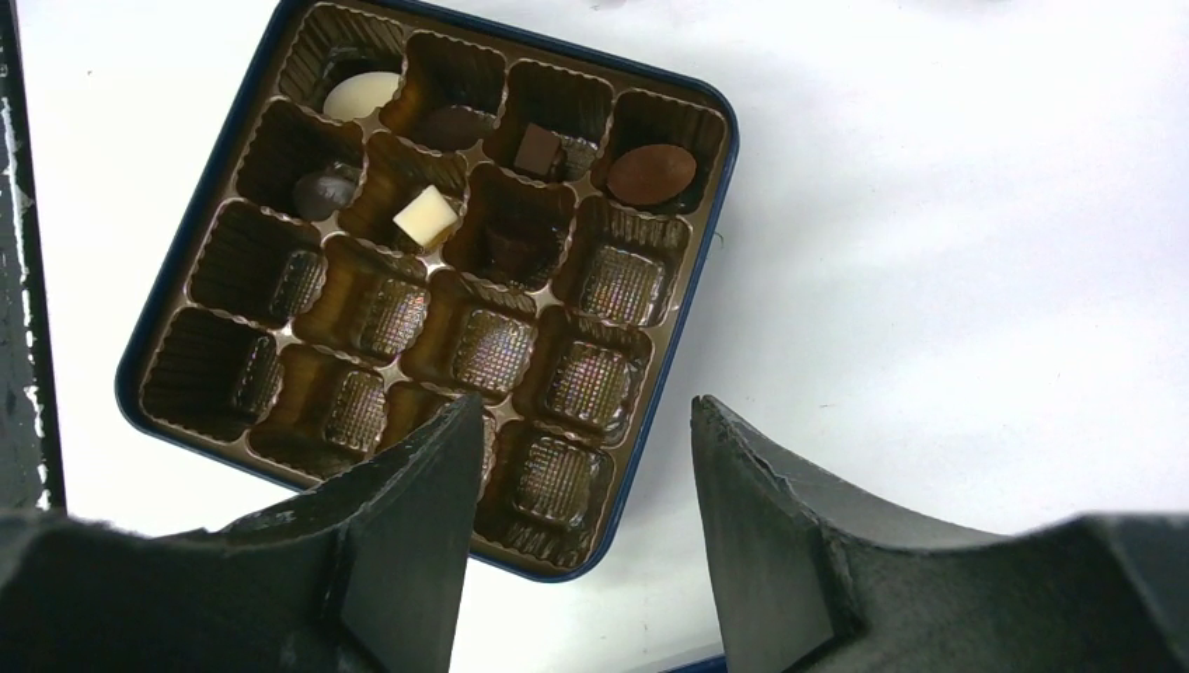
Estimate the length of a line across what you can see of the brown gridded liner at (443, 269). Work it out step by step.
True size ~ 17.6 cm
Edge pixels: (222, 187), (663, 351)
Size in pixels = sqrt((663 - 222)**2 + (351 - 187)**2) = 471 px
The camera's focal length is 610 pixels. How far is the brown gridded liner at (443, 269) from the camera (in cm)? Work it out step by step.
Distance = focal length * true size / size in pixels = 610 * 17.6 / 471 = 22.8 cm
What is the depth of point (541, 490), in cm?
25.0
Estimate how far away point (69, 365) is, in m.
0.275
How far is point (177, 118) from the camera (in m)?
0.290
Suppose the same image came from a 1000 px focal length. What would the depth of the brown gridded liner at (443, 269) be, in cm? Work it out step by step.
Distance = focal length * true size / size in pixels = 1000 * 17.6 / 471 = 37.4 cm
